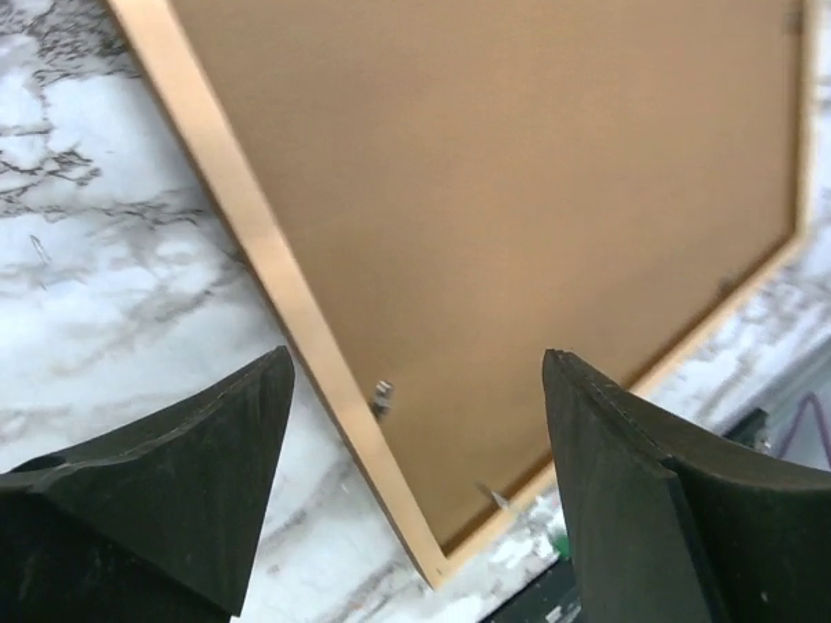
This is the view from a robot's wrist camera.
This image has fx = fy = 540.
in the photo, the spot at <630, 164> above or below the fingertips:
above
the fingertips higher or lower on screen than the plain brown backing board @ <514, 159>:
lower
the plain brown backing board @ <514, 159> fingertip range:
15.1 centimetres
